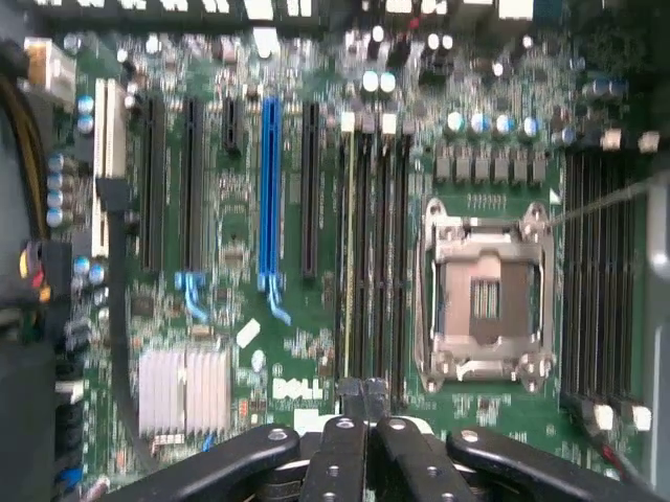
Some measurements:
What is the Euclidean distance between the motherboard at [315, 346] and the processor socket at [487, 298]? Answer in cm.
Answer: 9.6 cm
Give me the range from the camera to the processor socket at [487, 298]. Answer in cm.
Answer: 22.1 cm
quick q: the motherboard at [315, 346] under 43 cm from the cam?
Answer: yes
